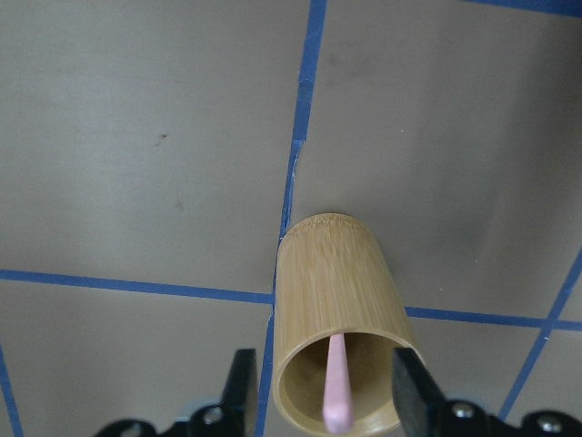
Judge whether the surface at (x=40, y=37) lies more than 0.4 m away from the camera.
Nope
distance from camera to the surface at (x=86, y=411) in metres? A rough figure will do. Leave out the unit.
0.41
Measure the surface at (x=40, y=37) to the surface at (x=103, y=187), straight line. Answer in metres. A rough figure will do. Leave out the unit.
0.10
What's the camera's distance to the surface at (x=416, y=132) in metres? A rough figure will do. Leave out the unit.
0.28
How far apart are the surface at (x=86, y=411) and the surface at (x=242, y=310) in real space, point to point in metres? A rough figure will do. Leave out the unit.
0.20
